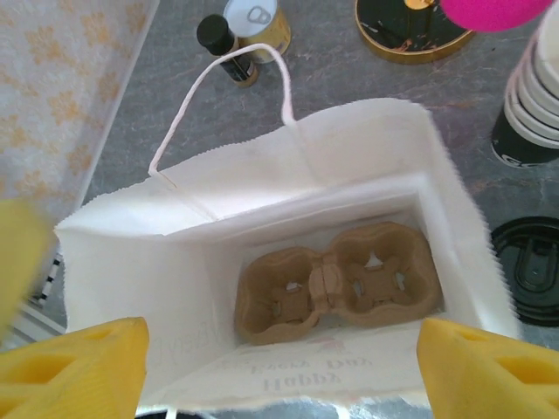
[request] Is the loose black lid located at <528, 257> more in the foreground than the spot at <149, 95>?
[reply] Yep.
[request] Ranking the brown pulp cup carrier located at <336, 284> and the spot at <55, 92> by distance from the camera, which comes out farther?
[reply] spot at <55, 92>
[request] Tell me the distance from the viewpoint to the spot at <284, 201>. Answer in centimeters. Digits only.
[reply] 21.6
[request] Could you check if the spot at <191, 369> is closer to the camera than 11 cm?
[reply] Nope.
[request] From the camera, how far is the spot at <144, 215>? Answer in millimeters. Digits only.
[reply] 212
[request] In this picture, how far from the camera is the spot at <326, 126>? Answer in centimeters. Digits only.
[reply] 16.2
